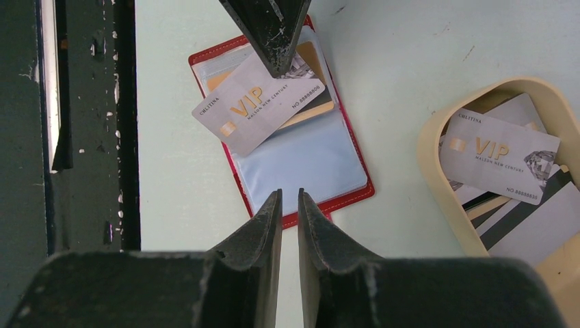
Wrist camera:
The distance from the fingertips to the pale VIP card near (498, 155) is 17.3 centimetres.
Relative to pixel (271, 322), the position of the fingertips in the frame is higher.
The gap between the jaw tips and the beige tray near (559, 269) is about 26.0 centimetres.
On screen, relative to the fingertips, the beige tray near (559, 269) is lower.
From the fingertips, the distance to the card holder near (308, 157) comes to 9.5 centimetres.
